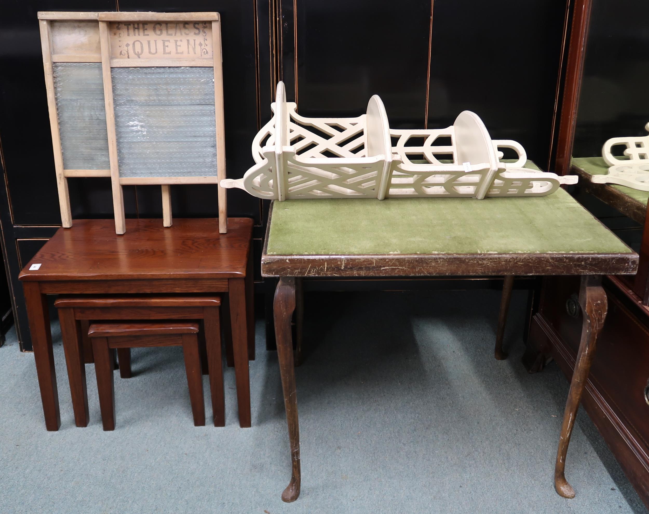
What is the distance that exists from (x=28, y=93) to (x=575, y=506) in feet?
7.67

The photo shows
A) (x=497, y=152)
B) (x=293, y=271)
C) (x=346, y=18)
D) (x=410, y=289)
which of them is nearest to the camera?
(x=293, y=271)

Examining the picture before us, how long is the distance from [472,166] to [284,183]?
0.55 m

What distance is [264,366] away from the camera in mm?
2400

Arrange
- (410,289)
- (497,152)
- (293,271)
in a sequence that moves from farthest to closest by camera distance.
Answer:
1. (410,289)
2. (497,152)
3. (293,271)

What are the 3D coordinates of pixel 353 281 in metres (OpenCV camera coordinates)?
(0.13, 0.11, 2.51)

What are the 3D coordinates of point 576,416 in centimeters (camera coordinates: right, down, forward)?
(81, 52, 188)

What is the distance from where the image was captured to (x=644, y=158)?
1916mm

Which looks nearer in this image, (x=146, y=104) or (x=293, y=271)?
(x=293, y=271)

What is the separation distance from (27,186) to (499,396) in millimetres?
2022

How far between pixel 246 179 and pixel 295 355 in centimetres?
98

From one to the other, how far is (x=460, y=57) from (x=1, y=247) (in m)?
2.00

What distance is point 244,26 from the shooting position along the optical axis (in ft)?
6.85

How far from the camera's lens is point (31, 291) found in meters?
1.83

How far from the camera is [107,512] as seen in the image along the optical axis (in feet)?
5.53

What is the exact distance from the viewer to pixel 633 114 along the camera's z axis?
1921 millimetres

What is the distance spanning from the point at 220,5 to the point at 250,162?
22.6 inches

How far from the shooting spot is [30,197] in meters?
2.32

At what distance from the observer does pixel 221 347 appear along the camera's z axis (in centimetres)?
219

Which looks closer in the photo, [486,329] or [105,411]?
[105,411]

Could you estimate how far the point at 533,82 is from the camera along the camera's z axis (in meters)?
2.22

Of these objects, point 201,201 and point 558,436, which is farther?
point 201,201

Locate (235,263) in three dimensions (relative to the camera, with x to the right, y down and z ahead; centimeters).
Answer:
(-29, 2, 188)
